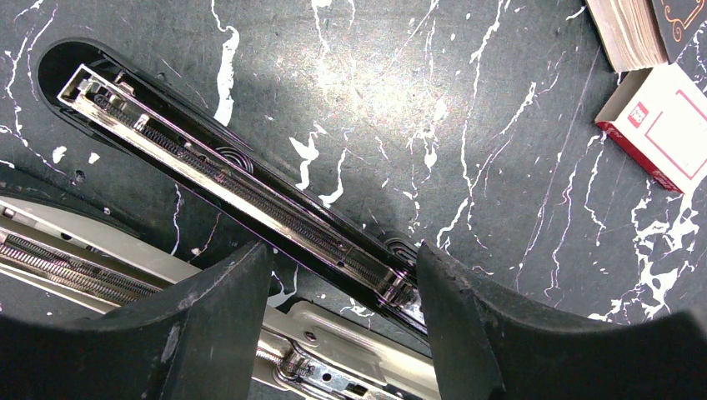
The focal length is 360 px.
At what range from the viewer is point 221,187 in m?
0.144

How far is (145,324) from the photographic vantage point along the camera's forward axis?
0.205 ft

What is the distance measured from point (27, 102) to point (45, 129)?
0.010 metres

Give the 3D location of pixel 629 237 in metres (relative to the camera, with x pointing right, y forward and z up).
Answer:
(0.159, 0.200, -0.019)

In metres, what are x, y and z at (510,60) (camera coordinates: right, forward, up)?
(0.074, 0.161, 0.064)

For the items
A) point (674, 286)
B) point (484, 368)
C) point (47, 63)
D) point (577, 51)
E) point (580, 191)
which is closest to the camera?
point (484, 368)

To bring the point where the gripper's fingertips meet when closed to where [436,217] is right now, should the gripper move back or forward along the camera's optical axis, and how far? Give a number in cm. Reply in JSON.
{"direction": "forward", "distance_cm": 2.4}

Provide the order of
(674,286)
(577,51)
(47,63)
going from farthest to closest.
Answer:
(674,286) → (577,51) → (47,63)

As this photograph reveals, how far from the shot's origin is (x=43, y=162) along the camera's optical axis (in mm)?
135

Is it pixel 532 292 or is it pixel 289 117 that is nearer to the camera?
pixel 289 117

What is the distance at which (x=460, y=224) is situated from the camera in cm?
17.7

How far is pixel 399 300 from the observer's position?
0.536ft

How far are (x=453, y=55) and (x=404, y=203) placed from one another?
0.068m

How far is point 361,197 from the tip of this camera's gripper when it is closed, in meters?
0.026

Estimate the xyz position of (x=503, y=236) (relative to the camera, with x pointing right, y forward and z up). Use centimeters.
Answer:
(8.0, 18.4, -1.7)

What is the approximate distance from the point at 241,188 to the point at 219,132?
24 mm

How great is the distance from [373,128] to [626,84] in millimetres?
126

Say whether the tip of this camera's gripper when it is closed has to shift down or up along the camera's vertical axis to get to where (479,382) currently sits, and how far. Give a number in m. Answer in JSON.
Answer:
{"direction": "down", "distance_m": 0.021}

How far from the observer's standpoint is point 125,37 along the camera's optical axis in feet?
0.426

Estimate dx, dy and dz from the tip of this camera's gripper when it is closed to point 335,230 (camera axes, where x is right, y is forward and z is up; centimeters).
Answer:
(-0.3, 0.8, 0.6)

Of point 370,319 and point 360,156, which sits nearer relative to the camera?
point 360,156

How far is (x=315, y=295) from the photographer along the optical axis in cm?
17.1

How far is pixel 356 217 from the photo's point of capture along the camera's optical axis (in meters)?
0.165

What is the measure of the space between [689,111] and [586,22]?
7.0 cm

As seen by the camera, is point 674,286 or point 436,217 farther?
point 674,286

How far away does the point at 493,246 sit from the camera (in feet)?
0.604
